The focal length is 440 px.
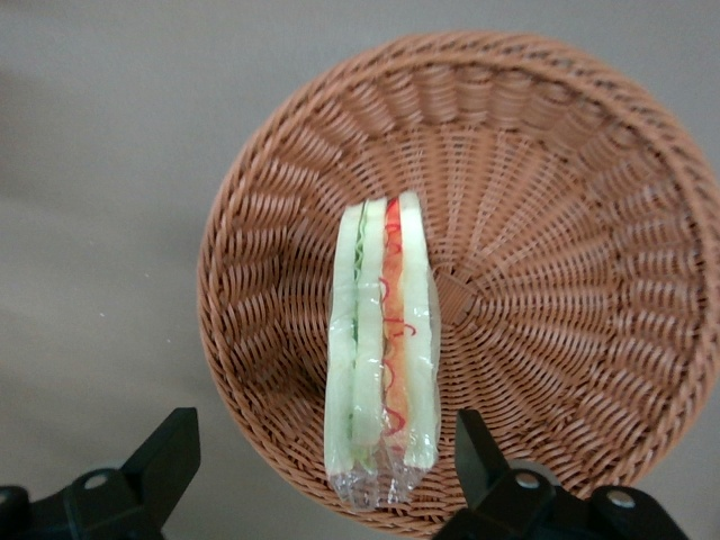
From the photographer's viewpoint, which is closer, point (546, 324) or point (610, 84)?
point (610, 84)

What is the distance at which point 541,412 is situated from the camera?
290 millimetres

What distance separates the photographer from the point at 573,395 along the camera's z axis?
285mm

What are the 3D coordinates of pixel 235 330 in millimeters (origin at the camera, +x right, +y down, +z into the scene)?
(-78, 33, 268)

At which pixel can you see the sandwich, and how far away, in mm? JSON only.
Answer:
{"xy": [381, 359], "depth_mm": 199}

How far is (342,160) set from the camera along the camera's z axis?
10.70 inches

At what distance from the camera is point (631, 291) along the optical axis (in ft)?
0.87

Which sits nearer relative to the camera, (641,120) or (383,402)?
(383,402)

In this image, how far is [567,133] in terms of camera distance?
243 mm

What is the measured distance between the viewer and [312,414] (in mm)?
296

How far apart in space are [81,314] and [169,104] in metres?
0.17

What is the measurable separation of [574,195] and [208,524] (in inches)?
14.36

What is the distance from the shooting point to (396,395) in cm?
19.1

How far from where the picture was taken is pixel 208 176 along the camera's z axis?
295 millimetres

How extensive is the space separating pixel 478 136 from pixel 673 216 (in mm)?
113

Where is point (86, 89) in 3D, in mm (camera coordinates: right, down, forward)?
(-185, -125, 290)

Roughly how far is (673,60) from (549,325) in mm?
175
